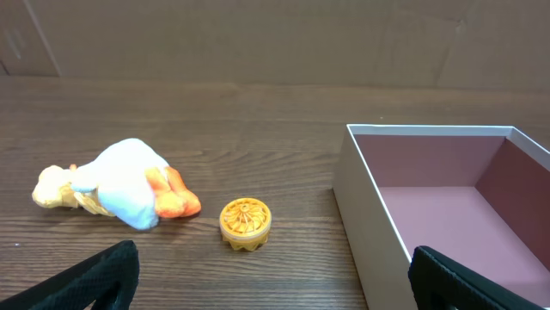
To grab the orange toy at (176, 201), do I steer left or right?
left
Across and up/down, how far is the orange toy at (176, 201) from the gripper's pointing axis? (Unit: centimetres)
left 9.3 cm; down 8.1 cm
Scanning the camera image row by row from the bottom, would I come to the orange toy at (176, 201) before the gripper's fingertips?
no
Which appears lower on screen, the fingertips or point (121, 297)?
point (121, 297)
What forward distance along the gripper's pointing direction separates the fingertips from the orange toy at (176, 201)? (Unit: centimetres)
about 14.5 cm
